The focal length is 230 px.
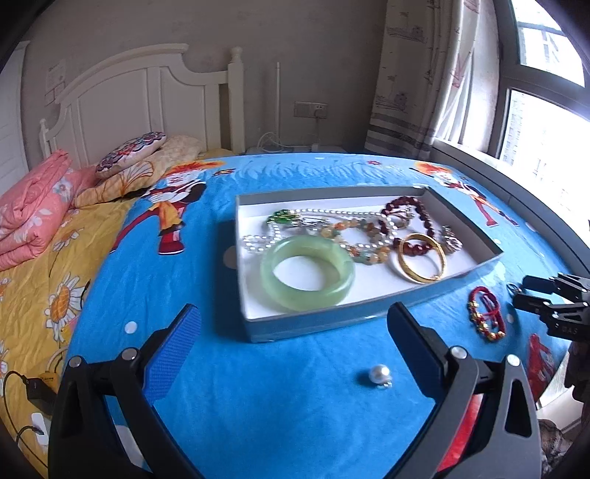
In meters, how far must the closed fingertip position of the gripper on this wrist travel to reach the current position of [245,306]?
0.031

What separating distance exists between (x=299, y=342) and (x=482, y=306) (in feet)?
0.616

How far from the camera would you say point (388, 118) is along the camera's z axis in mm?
820

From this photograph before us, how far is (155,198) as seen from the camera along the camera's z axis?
12.53 inches

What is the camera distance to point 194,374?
12.5 centimetres

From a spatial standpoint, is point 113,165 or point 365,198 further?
point 113,165

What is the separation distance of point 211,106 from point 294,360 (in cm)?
117.1

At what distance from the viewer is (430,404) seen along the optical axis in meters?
0.105

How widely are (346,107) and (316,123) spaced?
0.631 ft

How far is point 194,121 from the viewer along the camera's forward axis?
963 millimetres

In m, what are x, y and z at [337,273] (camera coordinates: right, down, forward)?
(0.039, 0.028, 0.199)

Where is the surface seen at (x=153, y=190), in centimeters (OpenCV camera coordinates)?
(-25.2, -9.3, 34.2)

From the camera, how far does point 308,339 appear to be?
0.501 ft

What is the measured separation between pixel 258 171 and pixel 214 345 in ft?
1.085

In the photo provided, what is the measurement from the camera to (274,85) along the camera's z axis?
0.938 meters

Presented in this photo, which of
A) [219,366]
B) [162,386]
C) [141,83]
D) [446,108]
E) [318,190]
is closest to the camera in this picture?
[162,386]

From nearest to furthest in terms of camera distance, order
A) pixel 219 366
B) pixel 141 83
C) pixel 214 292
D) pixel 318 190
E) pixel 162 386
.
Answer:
pixel 162 386
pixel 219 366
pixel 214 292
pixel 318 190
pixel 141 83

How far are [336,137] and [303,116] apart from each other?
216 mm

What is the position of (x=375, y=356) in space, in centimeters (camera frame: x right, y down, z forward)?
(5.8, 8.1, 14.0)

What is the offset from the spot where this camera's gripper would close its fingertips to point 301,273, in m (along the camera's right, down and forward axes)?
(0.007, -0.008, 0.069)

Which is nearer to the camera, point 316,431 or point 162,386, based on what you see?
point 162,386

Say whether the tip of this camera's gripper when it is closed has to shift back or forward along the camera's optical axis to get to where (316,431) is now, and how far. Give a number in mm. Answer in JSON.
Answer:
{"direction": "back", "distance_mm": 31}

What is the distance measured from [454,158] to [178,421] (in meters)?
0.878

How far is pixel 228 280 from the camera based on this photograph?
19.5 centimetres

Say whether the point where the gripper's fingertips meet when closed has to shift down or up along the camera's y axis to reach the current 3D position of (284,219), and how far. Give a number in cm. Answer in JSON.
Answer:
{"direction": "up", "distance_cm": 6.1}

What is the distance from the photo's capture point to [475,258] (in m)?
0.221
